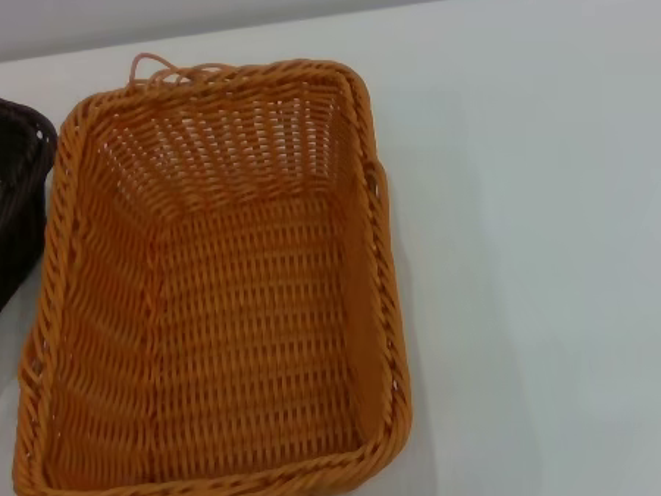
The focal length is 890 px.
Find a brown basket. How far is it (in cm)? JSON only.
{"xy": [213, 366], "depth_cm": 55.1}
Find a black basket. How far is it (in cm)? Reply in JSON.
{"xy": [0, 143], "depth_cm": 60.0}
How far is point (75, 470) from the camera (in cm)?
46.6
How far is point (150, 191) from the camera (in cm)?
61.9
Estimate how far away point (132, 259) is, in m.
0.591
